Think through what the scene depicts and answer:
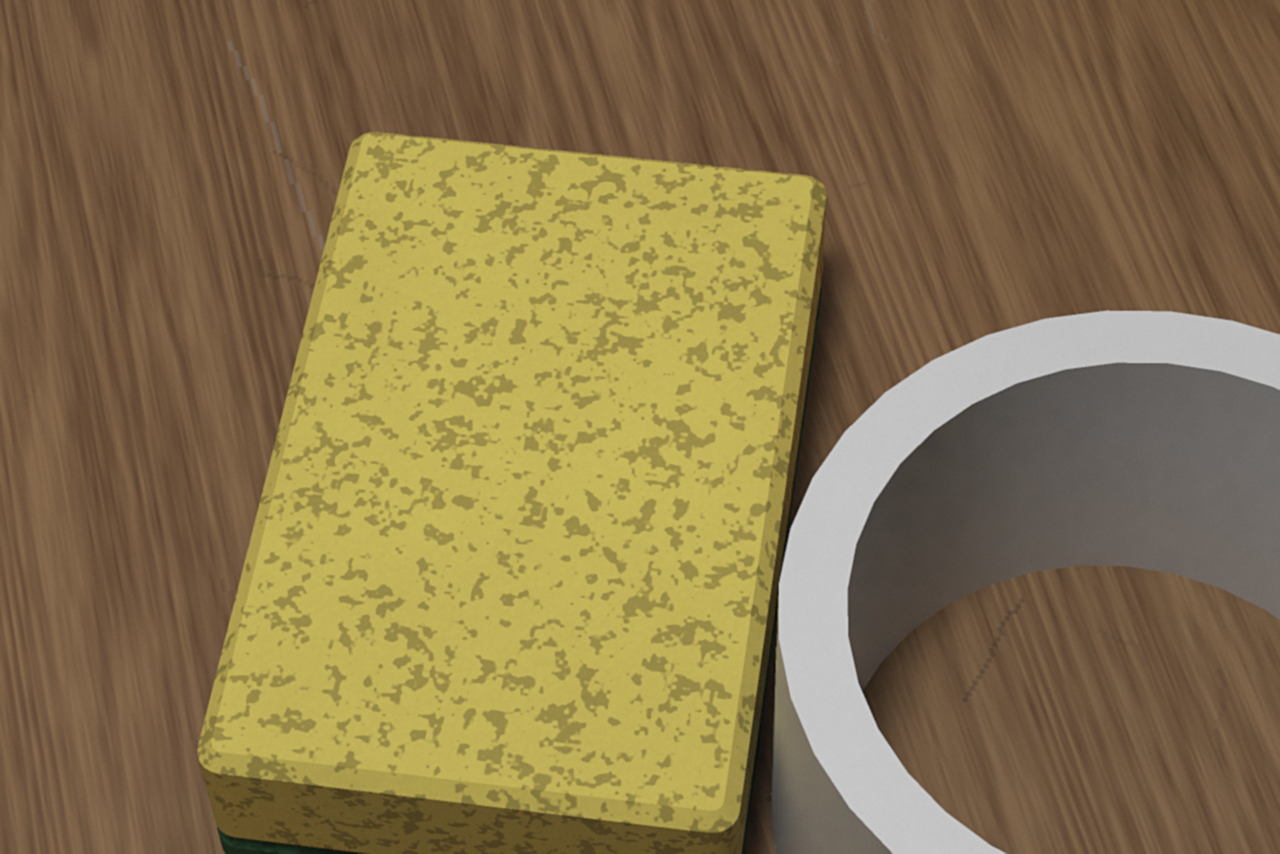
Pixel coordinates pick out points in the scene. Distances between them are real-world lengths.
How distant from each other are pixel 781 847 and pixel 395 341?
8.7cm

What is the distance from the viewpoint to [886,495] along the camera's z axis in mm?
397

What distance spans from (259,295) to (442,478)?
6.6 centimetres

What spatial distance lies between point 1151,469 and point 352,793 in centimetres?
11.5

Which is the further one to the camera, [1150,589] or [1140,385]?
[1150,589]

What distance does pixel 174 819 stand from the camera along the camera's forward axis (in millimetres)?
423

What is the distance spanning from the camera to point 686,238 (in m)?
0.44

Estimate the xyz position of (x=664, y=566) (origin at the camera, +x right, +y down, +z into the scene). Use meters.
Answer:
(0.003, 0.018, 0.413)

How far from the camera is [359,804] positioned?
400 mm

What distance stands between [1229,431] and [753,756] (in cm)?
7.5

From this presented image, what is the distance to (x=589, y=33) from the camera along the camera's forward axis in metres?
0.50

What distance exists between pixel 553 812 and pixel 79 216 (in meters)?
0.14

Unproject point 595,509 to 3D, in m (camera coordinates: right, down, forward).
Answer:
(-0.006, 0.011, 0.418)

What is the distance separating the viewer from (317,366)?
0.43 m

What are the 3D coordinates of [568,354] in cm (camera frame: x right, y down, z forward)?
(-1.0, -1.0, 43.3)

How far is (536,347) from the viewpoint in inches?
17.06

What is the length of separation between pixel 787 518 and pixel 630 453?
28 millimetres

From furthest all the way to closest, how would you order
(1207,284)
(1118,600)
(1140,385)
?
(1207,284) > (1118,600) > (1140,385)

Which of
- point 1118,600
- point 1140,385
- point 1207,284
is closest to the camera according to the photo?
point 1140,385

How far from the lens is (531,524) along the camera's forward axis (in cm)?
41.7

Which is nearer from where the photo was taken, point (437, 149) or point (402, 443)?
point (402, 443)

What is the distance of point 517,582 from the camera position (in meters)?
0.41
